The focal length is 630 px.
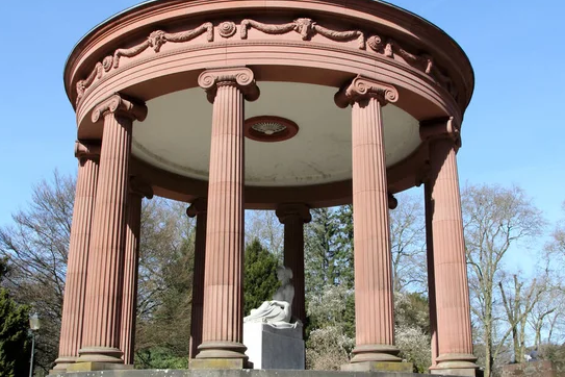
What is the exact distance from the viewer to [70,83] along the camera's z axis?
2238cm

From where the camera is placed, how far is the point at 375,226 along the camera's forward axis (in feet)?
55.6

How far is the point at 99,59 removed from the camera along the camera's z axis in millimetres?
20513

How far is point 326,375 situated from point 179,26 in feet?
35.5

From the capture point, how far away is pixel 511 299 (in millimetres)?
47776

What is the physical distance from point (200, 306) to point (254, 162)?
672 cm

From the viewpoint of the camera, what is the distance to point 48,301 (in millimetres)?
40036

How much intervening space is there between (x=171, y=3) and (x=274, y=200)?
41.1 ft

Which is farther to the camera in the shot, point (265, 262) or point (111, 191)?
point (265, 262)

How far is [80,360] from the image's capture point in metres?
16.9

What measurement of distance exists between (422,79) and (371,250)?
6278mm

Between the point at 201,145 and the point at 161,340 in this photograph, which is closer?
the point at 201,145

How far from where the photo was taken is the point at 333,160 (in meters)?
27.6

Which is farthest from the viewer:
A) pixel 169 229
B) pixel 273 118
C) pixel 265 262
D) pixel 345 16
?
pixel 169 229

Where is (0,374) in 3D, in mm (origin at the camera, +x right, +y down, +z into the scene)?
(-11417, 7521, 25351)

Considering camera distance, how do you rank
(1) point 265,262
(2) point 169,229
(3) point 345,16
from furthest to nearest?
(2) point 169,229 → (1) point 265,262 → (3) point 345,16

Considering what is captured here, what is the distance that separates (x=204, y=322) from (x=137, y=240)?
922 centimetres

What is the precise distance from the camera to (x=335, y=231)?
56.4 m

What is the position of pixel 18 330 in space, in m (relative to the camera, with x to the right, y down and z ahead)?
(-11.44, 6.15, 27.11)

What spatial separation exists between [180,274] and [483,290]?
21.9 metres

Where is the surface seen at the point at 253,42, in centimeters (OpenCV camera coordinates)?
(-83, -415, 1784)

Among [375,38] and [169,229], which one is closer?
[375,38]

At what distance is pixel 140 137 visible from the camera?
2512 centimetres
